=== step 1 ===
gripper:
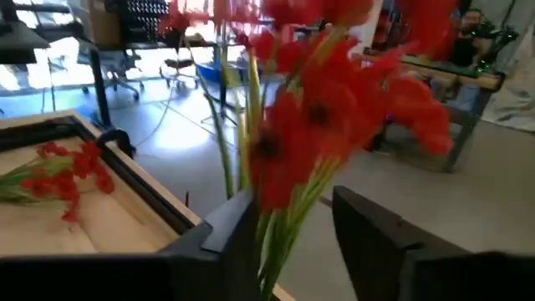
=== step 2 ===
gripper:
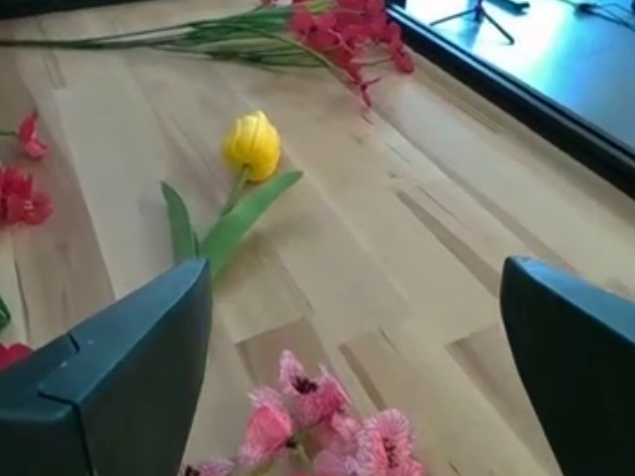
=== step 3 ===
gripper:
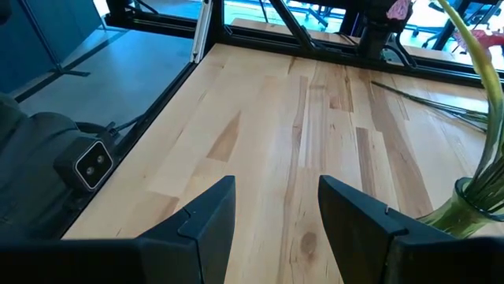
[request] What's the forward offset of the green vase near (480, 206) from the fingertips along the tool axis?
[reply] 2.2 inches
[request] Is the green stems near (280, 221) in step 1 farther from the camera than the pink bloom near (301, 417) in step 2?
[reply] No
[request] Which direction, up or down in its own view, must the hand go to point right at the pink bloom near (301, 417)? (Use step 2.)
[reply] Down
